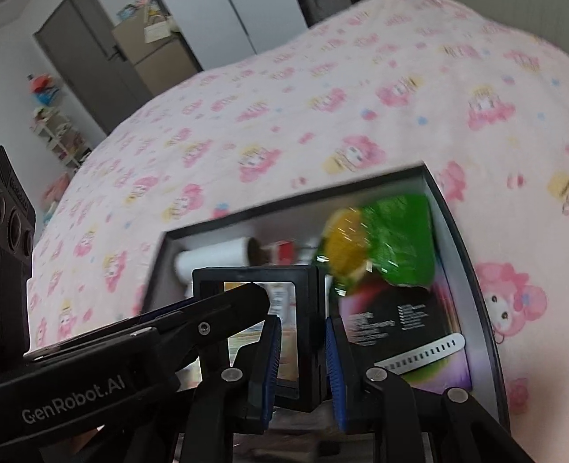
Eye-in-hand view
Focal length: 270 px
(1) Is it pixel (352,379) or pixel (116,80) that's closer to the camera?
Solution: pixel (352,379)
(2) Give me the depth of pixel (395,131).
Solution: roughly 38.4 cm
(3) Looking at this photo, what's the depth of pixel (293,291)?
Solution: roughly 12.5 cm
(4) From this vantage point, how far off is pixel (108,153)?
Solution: roughly 95.6 cm
